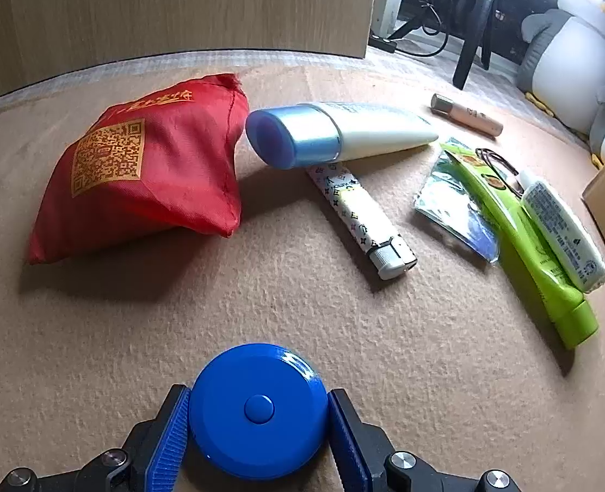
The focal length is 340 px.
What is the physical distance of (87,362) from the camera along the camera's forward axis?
0.374 feet

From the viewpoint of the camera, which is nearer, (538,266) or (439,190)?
(538,266)

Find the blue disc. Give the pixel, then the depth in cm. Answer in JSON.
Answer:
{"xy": [258, 411], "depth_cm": 10.2}

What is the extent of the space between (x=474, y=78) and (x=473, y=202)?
31.8 cm

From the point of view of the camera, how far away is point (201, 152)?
0.143 m

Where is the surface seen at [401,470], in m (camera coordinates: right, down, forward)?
(0.027, 0.055, 0.068)

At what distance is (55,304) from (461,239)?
21.5cm

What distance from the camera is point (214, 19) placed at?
278mm

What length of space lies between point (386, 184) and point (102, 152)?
15.6 centimetres

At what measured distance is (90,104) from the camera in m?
0.226

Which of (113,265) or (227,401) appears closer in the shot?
(227,401)

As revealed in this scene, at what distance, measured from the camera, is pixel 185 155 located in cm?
13.8

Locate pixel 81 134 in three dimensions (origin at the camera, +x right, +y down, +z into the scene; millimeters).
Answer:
(-157, -91, 200)

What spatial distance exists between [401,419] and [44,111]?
35.2 centimetres

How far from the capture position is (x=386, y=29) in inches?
15.33

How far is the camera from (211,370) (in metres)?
0.109

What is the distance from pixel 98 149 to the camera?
12.4 centimetres
